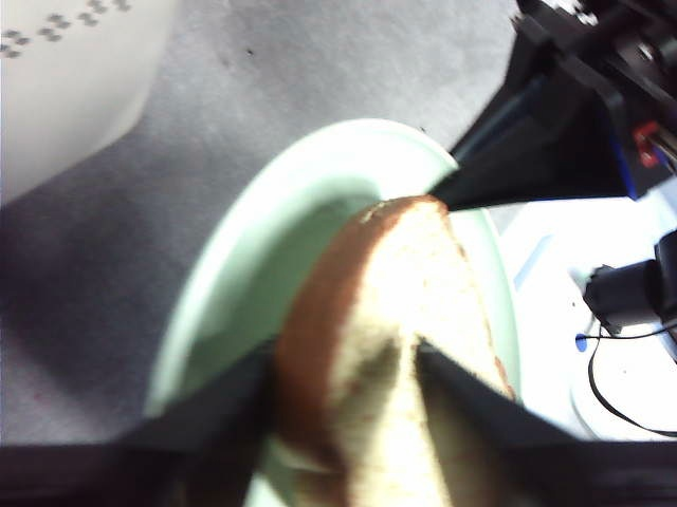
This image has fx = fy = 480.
**Question:** I'd like the distance from the camera to the plate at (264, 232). A rough figure will do.
**Answer:** 0.14m.

**Question:** my fingertips and the bread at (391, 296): how far apart? A rough figure will do.
**Answer:** 0.02m.

**Question:** I need to center on the plate. Shift left or right?
**Answer:** Left.

**Question:** wrist cam says up or down from the tool axis for the plate?
**Answer:** Up.

